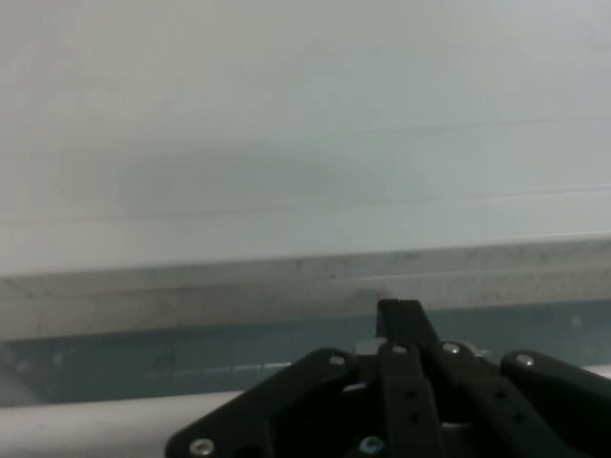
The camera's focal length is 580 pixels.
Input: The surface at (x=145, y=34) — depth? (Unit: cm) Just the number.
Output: 25.2
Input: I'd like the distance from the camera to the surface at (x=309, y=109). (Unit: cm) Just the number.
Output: 22.5
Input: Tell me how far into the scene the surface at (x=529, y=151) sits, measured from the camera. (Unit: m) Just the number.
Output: 0.210
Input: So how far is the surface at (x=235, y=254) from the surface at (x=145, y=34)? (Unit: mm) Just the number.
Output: 122
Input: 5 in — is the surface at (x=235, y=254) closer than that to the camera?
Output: No
